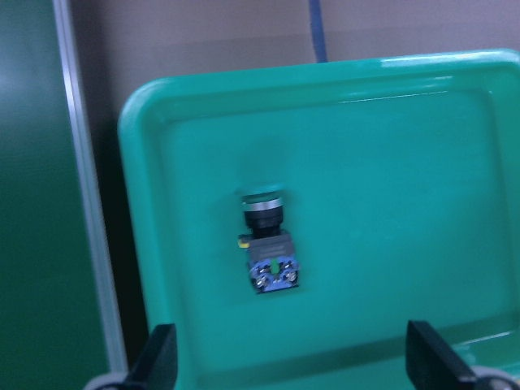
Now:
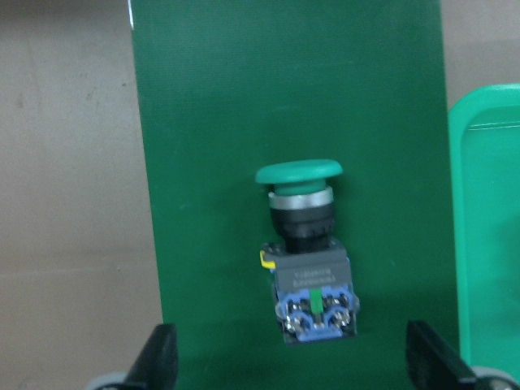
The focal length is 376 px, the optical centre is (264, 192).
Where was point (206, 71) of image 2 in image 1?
out of view
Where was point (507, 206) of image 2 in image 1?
[217, 188]
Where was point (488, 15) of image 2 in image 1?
[187, 23]
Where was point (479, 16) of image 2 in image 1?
[179, 24]
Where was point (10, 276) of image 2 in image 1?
out of view
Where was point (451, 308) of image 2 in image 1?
[85, 270]
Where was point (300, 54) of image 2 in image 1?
out of view
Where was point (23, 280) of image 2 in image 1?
out of view
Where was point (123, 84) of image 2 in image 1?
out of view
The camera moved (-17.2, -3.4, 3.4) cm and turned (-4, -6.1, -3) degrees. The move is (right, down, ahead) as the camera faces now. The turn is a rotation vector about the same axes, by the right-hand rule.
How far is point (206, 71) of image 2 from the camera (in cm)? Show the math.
Same point in image 1: out of view, so can't triangulate
Estimated depth ~ 17.3 cm
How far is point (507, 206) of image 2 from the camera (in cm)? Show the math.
Same point in image 1: (217, 188)
Lens distortion: small
Without the rotation = (217, 188) rotated by (4, 6.1, 3) degrees = (258, 160)
Shift in x = 258 - 507 = -249 px
Pixels from centre = 258 - 264 = -6 px
Depth = (focal length * move right - pixels from centre * move ahead) / shift = (376 * (-17.2) - (-6) * 3.4) / (-249) = (-6467.2 - (-20.4)) / (-249) = -6446.8 / (-249) = 25.9 cm
